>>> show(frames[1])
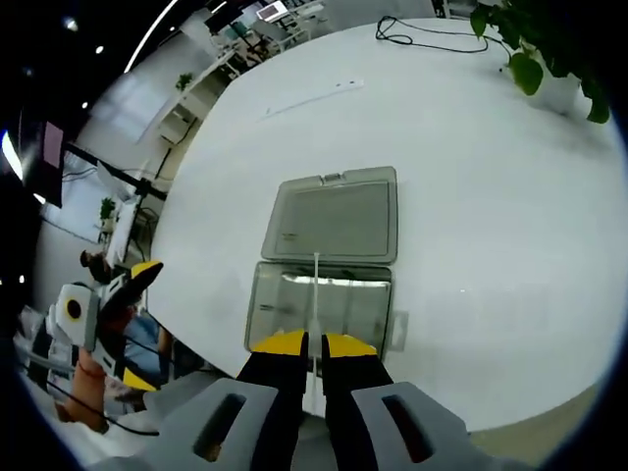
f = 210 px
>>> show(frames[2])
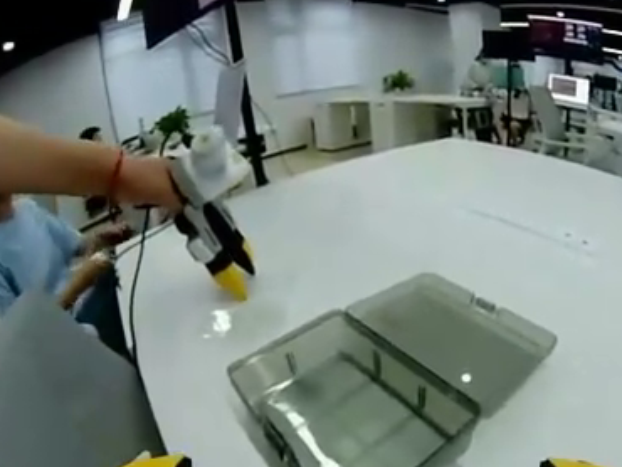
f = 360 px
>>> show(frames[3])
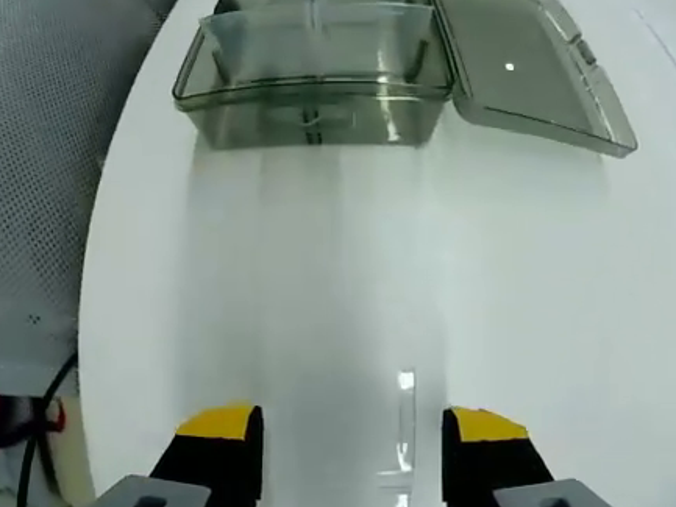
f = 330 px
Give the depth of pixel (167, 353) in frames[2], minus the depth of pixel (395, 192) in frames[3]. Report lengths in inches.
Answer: 8.6 inches
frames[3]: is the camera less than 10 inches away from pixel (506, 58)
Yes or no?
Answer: yes
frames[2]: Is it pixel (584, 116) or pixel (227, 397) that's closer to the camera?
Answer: pixel (227, 397)
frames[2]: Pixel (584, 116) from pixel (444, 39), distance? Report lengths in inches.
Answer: approx. 173.0 inches
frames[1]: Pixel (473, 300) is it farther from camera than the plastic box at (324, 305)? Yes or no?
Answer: no
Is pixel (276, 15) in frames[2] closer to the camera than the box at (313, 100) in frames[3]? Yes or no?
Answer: no
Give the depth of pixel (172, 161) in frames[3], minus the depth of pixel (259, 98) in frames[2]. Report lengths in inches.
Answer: -185.7 inches
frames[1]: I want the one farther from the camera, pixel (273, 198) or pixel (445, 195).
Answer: pixel (273, 198)
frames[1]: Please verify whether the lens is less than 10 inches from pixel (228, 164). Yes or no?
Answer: no
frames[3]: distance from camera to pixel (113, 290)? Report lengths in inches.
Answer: approx. 5.6 inches
